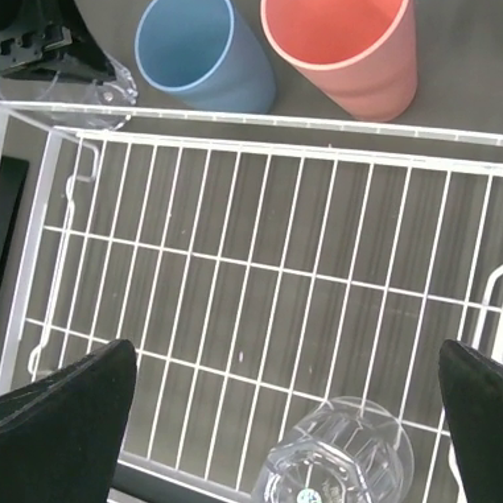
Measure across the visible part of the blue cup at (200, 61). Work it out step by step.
Real span ~ 7.6 cm
Opposite edges: (161, 89), (249, 27)
Span in pixels = sqrt((249 - 161)**2 + (89 - 27)**2) = 108 px
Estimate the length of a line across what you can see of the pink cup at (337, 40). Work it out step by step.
Real span ~ 8.8 cm
Opposite edges: (268, 40), (415, 40)
Span in pixels = 415 - 268 = 147 px
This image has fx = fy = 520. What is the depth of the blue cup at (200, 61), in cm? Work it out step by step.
Depth = focal length * real span / span in pixels = 520 * 7.6 / 108 = 36.6 cm
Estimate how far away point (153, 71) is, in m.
0.369
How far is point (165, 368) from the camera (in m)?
0.450
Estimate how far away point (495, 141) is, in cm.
27.4
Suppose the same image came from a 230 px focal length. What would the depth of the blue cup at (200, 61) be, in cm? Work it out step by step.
Depth = focal length * real span / span in pixels = 230 * 7.6 / 108 = 16.2 cm
